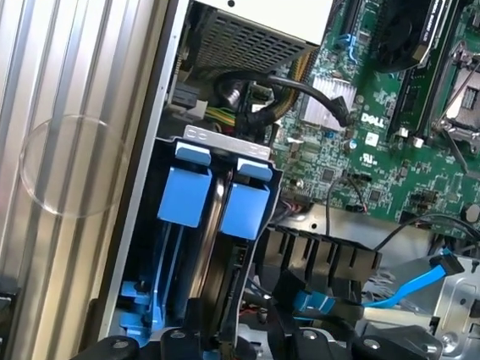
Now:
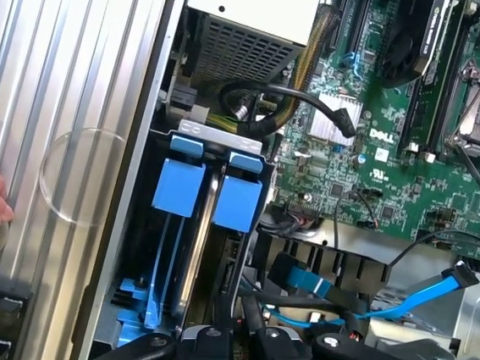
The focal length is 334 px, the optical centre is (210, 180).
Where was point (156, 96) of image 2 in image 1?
[162, 102]
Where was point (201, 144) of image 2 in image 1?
[207, 151]
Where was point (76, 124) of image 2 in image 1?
[56, 110]
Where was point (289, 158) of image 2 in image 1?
[282, 144]
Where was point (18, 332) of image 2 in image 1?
[8, 328]
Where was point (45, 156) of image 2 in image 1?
[24, 145]
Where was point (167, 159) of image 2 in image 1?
[172, 168]
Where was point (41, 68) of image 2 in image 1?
[12, 46]
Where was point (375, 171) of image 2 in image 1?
[365, 156]
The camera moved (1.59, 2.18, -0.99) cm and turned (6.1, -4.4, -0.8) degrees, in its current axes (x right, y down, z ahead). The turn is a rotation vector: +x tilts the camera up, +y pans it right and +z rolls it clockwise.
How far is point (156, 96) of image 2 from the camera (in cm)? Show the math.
Same point in image 1: (162, 102)
Lens distortion: small
Without the rotation = (162, 102) rotated by (-6.1, 4.4, 0.8) degrees = (189, 139)
Shift in y = 139 - 96 = 43 px
Pixels from centre = 139 - 180 = -41 px
Depth = (focal length * move down - pixels from centre * move ahead) / shift = (334 * 2.18 - (-41) * (-0.99)) / 43 = (728.12 - 40.59) / 43 = 687.53 / 43 = 16.0 cm
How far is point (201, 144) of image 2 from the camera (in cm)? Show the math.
Same point in image 1: (207, 151)
Lens distortion: small
Without the rotation = (207, 151) rotated by (-6.1, 4.4, 0.8) degrees = (233, 187)
Shift in y = 187 - 144 = 43 px
Pixels from centre = 187 - 180 = 7 px
Depth = (focal length * move down - pixels from centre * move ahead) / shift = (334 * 2.18 - 7 * (-0.99)) / 43 = (728.12 - (-6.93)) / 43 = 735.05 / 43 = 17.1 cm
